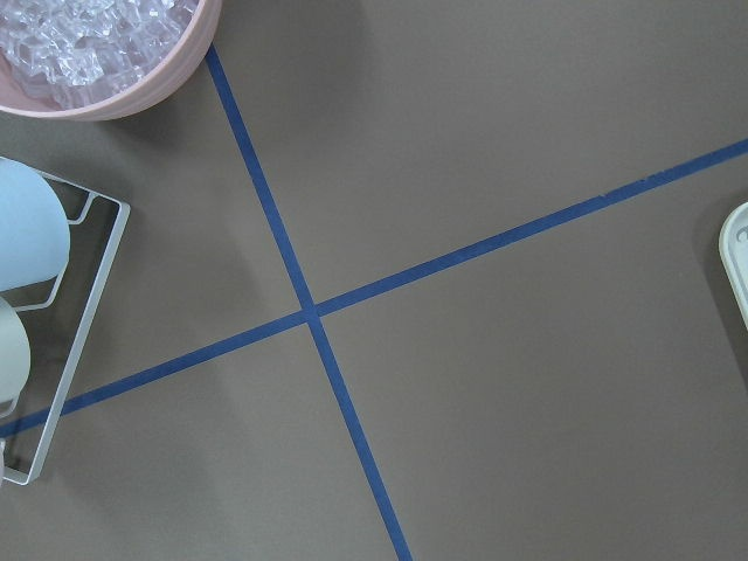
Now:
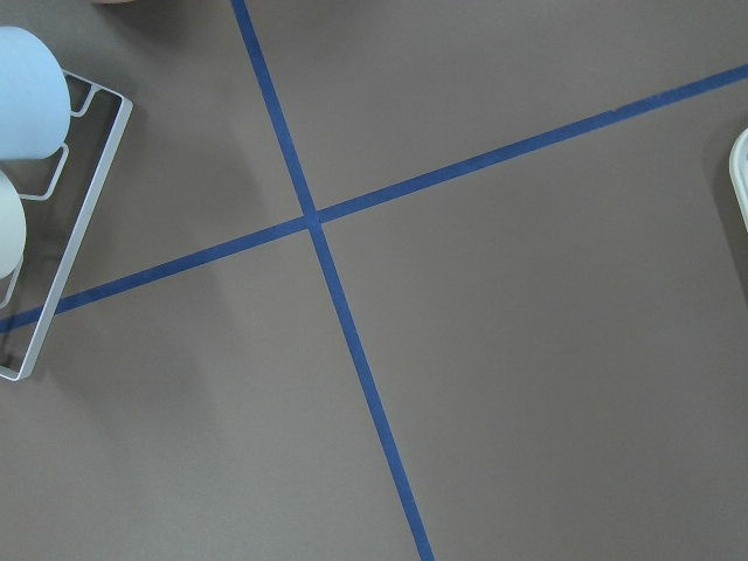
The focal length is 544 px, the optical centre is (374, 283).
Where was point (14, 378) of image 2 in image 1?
[23, 481]
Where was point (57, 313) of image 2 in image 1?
[63, 415]
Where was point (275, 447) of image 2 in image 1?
[282, 539]
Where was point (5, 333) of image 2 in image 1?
[12, 436]
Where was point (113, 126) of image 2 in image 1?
[112, 232]
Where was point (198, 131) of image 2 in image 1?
[195, 231]
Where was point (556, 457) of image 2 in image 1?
[562, 539]
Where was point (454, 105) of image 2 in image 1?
[445, 197]
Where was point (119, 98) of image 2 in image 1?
[117, 204]
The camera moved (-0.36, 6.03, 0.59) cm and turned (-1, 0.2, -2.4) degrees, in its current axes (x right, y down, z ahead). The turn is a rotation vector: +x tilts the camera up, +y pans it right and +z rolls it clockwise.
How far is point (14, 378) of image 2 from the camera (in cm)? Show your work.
Match in image 1: (23, 481)
Lens distortion: small
Corrected for the turn = (23, 481) rotated by (1, -0.2, 2.4) degrees = (15, 456)
Disparity in y = 456 - 378 = 78 px
Pixels from centre = 456 - 283 = 173 px
Depth = (focal length * move down - pixels from centre * move ahead) / disparity = (544 * 6.03 - 173 * 0.59) / 78 = (3280.32 - 102.07) / 78 = 3178.25 / 78 = 40.7 cm
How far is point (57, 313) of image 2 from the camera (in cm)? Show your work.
Match in image 1: (63, 415)
Lens distortion: small
Corrected for the turn = (63, 415) rotated by (1, -0.2, 2.4) degrees = (57, 392)
Disparity in y = 392 - 313 = 79 px
Pixels from centre = 392 - 283 = 109 px
Depth = (focal length * move down - pixels from centre * move ahead) / disparity = (544 * 6.03 - 109 * 0.59) / 79 = (3280.32 - 64.31) / 79 = 3216.01 / 79 = 40.7 cm
